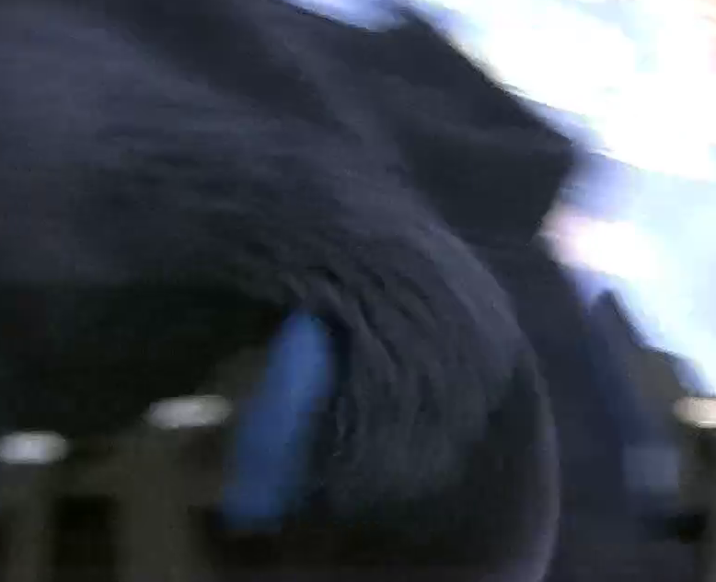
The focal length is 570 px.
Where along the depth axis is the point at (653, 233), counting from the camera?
37.2cm.
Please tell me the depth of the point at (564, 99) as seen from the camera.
37.0cm.
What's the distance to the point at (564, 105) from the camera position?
37.0cm.
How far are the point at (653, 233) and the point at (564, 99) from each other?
11.9cm.
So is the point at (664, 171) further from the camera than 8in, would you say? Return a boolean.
True
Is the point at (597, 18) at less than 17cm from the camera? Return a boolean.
False
